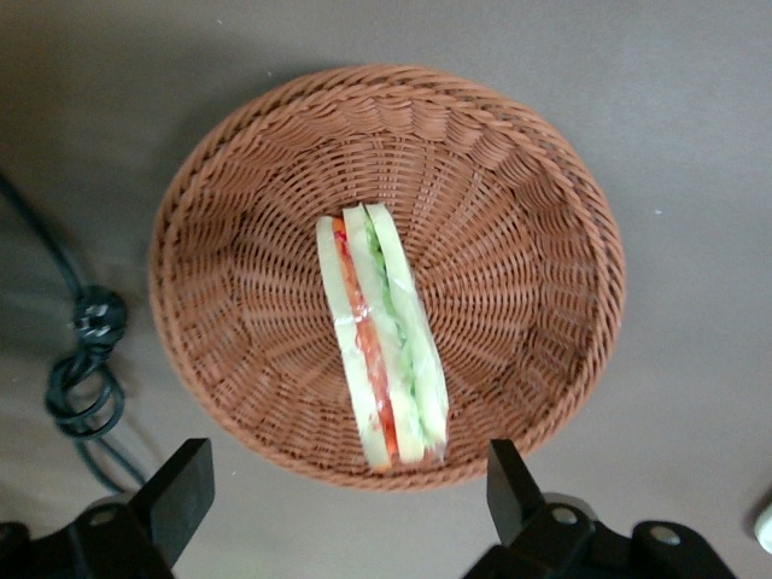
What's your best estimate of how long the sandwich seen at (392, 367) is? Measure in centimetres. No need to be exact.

It measures roughly 15 cm.

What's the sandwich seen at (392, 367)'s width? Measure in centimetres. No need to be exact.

The sandwich seen at (392, 367): about 5 cm.

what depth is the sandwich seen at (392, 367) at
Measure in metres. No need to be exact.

I'd estimate 0.25 m.

